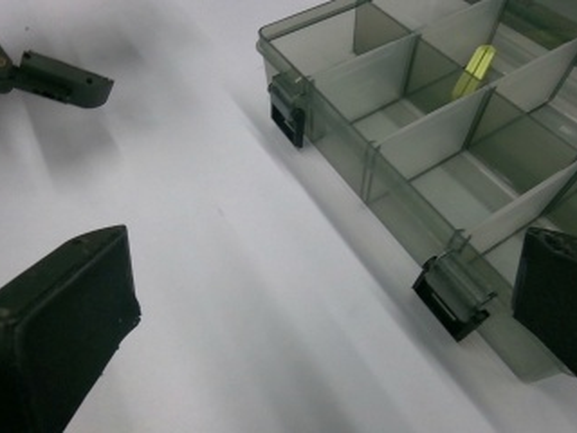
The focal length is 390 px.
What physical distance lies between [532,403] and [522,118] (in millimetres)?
111

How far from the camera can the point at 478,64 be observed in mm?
219

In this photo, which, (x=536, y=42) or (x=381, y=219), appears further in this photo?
(x=536, y=42)

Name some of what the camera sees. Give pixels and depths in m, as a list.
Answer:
- box [449, 143]: 0.188 m

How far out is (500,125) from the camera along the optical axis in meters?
0.173

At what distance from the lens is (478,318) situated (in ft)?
0.430

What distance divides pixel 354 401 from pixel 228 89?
0.615ft

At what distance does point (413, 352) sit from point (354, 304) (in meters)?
0.029

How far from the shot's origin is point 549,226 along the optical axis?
17.4 centimetres

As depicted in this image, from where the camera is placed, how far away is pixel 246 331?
16.0cm

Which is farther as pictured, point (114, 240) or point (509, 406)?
point (509, 406)

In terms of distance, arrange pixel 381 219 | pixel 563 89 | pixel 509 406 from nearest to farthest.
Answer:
pixel 509 406, pixel 381 219, pixel 563 89

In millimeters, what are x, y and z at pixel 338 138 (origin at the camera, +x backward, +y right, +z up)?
(-175, 22, 35)

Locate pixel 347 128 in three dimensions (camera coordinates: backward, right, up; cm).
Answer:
(-16.3, 2.4, 3.6)

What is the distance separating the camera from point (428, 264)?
14.1 cm

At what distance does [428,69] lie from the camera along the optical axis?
19.7 centimetres

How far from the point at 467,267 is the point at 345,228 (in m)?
0.065

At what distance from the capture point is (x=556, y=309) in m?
0.075
